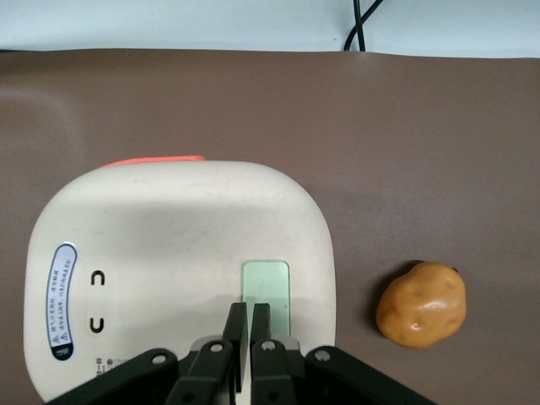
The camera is 0.362 metres above the work surface.
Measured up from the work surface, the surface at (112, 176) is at 0.184 metres.
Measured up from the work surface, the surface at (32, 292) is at 0.184 metres.
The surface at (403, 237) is 0.000 metres above the work surface.
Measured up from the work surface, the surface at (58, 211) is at 0.185 metres.
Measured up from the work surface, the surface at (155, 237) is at 0.188 metres.
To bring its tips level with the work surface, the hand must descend 0.204 metres.
